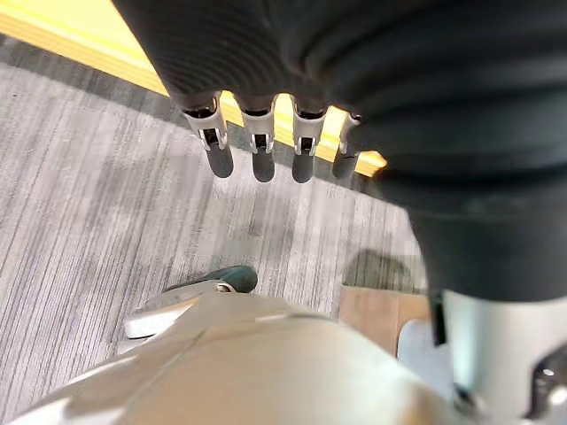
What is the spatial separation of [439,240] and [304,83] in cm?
6.2

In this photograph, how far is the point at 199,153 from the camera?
53.5cm

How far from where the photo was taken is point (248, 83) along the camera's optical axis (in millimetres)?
88

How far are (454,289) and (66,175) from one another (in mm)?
578

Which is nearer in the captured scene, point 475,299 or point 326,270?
point 475,299

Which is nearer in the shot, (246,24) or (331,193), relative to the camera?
(246,24)

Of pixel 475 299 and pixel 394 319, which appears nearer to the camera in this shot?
pixel 475 299

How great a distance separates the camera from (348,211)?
0.657 m

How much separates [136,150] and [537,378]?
576 mm

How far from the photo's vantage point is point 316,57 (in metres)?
0.063

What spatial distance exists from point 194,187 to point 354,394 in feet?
1.608

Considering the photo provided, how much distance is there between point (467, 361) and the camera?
8.9cm

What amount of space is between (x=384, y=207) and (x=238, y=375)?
2.139 ft

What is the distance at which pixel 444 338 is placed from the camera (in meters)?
0.100

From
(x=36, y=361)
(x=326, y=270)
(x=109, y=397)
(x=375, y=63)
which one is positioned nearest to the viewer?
(x=375, y=63)

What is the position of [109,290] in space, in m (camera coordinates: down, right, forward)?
(0.120, -0.312, 0.463)

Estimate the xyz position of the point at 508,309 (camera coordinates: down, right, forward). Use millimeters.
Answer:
(23, 57, 70)

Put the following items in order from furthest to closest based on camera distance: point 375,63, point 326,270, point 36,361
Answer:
point 326,270, point 36,361, point 375,63

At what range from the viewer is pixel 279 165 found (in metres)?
0.598

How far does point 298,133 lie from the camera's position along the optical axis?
15.3cm

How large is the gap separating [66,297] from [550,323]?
0.583 metres

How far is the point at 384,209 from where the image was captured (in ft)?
2.303

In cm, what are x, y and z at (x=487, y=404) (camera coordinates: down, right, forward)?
(6.4, 6.9, 9.2)
